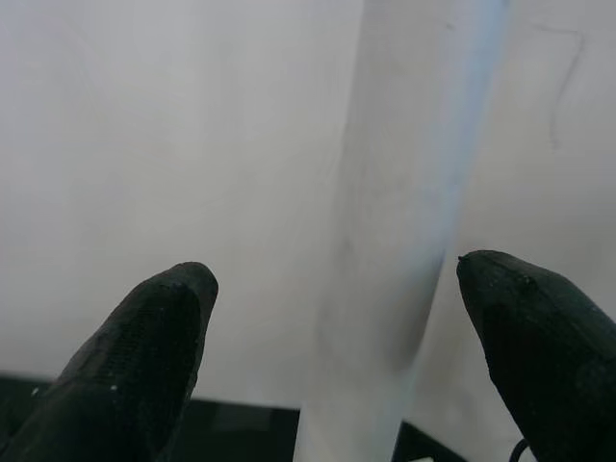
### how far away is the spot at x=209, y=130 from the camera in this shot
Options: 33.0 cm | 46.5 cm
33.0 cm

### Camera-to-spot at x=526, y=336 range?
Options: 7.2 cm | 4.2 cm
7.2 cm

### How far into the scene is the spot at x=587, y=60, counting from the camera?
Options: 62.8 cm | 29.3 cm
29.3 cm

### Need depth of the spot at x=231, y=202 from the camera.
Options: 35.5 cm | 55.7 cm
35.5 cm

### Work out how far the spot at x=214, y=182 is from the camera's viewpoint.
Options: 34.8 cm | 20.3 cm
34.8 cm

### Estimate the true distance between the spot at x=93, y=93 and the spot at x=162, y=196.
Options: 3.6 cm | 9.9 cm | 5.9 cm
9.9 cm

